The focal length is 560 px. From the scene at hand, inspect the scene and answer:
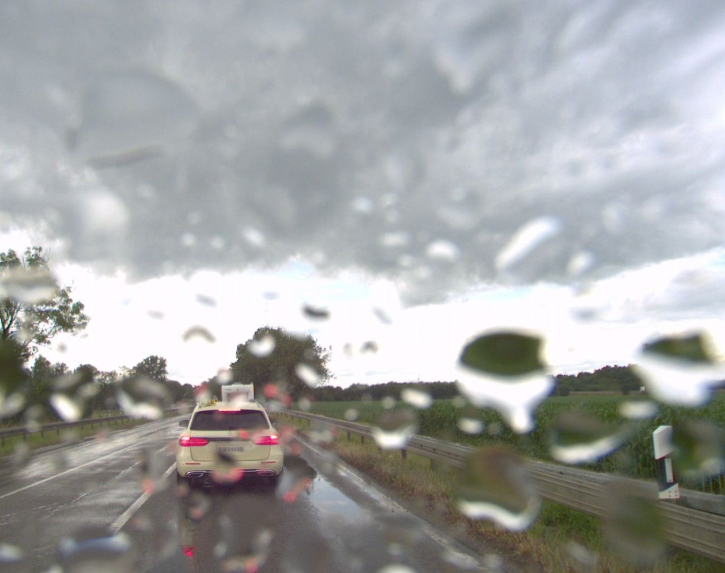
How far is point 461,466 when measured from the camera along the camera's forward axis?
27.9ft

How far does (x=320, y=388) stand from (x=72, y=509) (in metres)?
60.3

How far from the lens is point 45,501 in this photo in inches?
290

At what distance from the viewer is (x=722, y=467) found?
13.8 meters

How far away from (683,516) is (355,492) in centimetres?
499

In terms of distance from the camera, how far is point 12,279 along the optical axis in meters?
29.5

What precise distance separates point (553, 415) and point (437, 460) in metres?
13.1

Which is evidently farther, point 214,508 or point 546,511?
point 214,508

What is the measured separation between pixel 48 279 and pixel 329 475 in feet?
81.4

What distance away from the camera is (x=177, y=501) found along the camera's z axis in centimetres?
769

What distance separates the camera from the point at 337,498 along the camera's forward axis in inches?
319

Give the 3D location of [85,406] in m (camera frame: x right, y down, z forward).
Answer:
(-34.36, 14.11, 63.00)

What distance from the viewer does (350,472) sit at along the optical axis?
1072cm

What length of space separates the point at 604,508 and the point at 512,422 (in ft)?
62.2

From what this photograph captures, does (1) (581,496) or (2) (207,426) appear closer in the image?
(1) (581,496)

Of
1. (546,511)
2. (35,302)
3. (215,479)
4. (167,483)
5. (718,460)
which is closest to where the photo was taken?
(546,511)

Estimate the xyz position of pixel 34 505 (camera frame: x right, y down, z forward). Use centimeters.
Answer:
(-474, 306, 697)

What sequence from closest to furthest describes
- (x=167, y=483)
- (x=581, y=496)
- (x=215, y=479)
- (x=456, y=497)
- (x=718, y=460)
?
(x=581, y=496), (x=456, y=497), (x=215, y=479), (x=167, y=483), (x=718, y=460)

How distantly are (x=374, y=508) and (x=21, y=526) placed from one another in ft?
14.9

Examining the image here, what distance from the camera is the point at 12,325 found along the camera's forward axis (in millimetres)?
28366

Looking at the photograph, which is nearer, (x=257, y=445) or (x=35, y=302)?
(x=257, y=445)

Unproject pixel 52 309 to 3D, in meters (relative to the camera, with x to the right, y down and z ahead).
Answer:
(-18.23, 1.03, 30.37)

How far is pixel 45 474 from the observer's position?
34.0 ft
